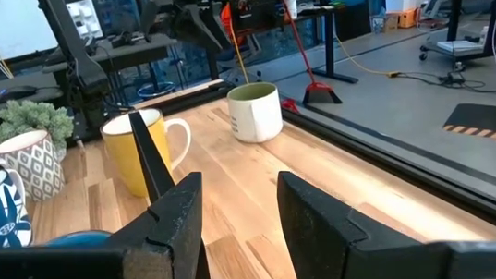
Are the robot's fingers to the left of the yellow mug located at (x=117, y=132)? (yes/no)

No.

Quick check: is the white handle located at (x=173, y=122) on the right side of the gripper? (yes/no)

No.

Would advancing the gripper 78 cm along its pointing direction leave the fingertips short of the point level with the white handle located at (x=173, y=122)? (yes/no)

No.

